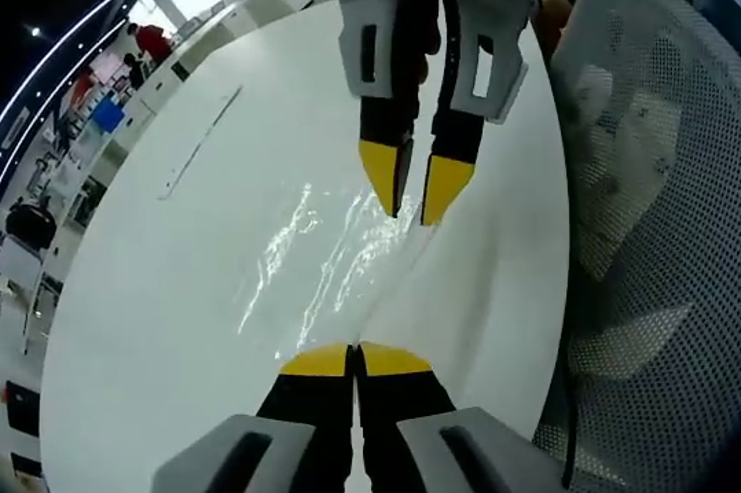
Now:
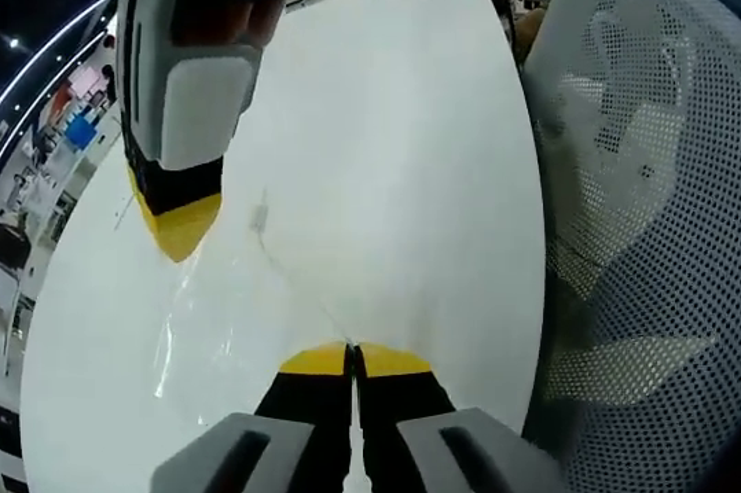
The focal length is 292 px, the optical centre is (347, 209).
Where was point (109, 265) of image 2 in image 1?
[155, 237]
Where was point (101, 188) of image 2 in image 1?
[138, 165]
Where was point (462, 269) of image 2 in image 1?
[504, 232]
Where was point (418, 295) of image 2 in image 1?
[470, 251]
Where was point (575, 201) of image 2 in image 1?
[592, 182]
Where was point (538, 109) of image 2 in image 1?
[563, 107]
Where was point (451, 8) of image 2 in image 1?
hidden
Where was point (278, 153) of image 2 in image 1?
[337, 134]
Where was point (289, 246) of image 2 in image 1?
[355, 213]
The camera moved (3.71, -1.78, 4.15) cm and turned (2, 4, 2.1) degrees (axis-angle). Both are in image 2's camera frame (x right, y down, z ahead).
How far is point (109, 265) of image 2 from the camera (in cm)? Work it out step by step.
Match in image 1: (155, 237)
Lens distortion: too large to triangulate
Depth ≈ 36.1 cm
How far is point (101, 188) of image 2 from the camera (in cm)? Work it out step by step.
Match in image 1: (138, 165)
Lens distortion: too large to triangulate
Depth ≈ 61.9 cm
